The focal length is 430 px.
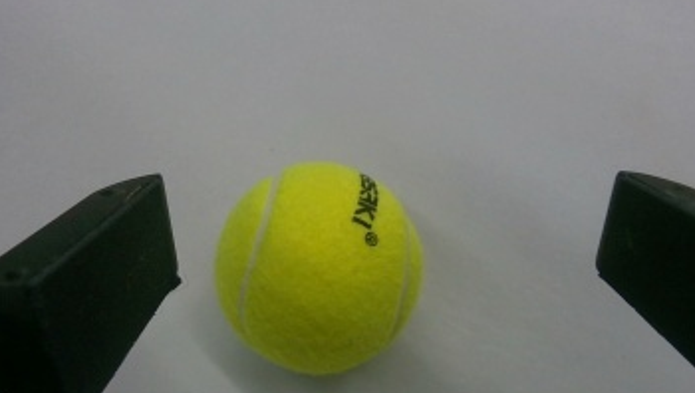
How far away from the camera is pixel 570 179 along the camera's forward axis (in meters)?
0.204

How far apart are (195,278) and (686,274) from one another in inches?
6.32

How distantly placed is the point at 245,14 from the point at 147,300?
0.246 metres

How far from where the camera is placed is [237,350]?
160 mm

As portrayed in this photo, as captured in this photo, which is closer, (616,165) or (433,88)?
(616,165)

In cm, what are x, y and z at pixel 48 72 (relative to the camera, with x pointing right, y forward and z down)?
(-17.1, 24.8, -7.1)

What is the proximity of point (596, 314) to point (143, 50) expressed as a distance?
0.273 metres

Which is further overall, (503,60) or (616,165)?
(503,60)

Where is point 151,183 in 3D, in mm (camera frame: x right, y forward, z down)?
(-37, 82, -2)

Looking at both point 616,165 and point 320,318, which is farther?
point 616,165

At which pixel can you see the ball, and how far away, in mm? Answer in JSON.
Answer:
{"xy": [320, 266], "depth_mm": 112}

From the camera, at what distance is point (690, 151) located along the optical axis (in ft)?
0.699

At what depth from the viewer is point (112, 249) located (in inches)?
2.73

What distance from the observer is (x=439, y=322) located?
165mm

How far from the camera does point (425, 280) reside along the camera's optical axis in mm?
175

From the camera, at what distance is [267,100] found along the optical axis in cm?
23.6

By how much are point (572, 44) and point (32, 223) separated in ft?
1.007

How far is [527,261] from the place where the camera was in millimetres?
179
